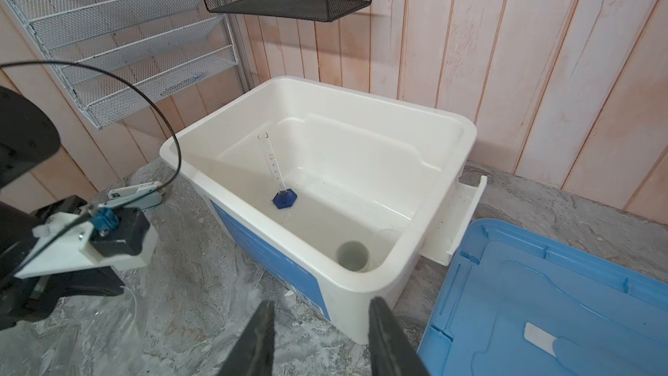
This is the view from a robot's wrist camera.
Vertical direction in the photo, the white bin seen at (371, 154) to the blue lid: down.
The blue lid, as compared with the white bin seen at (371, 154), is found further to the right in the image.
